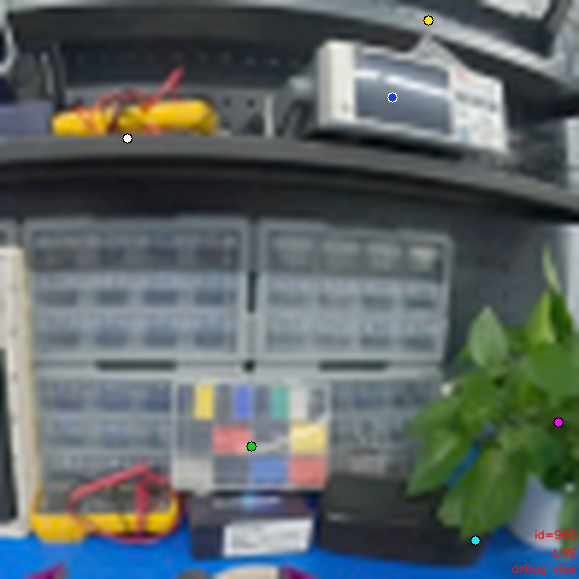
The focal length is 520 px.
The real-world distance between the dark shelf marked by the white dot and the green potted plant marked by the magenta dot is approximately 54.5 cm.
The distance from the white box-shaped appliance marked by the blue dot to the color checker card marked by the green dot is 41.8 cm.
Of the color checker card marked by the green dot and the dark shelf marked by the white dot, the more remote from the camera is the color checker card.
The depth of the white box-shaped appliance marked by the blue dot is 46.9 cm.
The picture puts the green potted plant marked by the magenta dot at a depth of 52.3 cm.
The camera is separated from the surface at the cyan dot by 52.1 cm.
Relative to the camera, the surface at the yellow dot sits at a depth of 60.9 cm.
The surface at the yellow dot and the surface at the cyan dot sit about 64.3 cm from each other.
